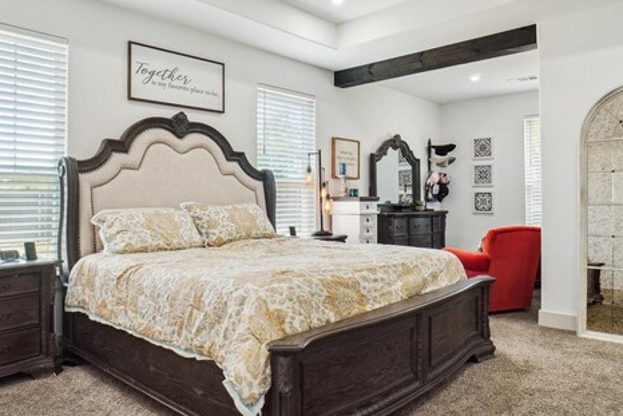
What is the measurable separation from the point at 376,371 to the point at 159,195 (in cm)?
261

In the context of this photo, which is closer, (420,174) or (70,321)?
(70,321)

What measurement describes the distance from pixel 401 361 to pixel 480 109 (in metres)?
5.72

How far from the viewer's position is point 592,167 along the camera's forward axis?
3806 millimetres

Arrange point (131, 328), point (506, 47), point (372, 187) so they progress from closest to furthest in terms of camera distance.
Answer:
point (131, 328)
point (506, 47)
point (372, 187)

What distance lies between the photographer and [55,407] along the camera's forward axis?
260 centimetres

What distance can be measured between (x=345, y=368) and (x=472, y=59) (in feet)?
12.1

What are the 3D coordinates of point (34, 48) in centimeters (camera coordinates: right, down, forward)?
(-204, -117, 363)

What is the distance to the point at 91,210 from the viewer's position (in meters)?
3.68

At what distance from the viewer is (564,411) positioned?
2332mm

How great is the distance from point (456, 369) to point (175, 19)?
3692 mm

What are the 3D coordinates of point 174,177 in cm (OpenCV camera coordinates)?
(-120, -26, 419)

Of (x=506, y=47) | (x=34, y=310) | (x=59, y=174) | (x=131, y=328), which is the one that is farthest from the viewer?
(x=506, y=47)

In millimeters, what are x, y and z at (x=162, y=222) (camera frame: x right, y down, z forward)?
(-1116, 116, 3576)

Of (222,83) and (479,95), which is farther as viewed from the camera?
(479,95)

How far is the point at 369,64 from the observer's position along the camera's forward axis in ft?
17.9

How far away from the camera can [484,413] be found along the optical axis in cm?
232

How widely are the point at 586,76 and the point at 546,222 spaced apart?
1.27 meters

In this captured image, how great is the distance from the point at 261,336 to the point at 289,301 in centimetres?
20

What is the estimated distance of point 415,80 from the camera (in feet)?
20.7

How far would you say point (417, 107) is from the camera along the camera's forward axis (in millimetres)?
7170

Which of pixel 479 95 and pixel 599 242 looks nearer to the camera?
pixel 599 242

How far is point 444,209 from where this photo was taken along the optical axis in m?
7.51
